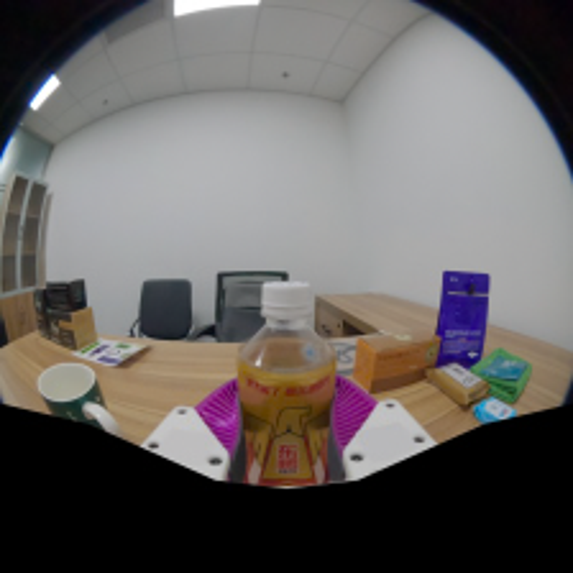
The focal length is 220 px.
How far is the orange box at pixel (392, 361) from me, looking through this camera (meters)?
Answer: Approx. 0.295 m.
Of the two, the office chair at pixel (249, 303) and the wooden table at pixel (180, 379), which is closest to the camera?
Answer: The wooden table.
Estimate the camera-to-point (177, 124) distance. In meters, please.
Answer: Approx. 1.318 m.
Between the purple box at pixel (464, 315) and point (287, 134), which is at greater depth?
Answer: Point (287, 134).
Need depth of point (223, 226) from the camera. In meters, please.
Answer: Approx. 1.504 m.
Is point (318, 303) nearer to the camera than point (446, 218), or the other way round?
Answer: Point (446, 218).
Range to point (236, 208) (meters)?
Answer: Approx. 1.510 m.
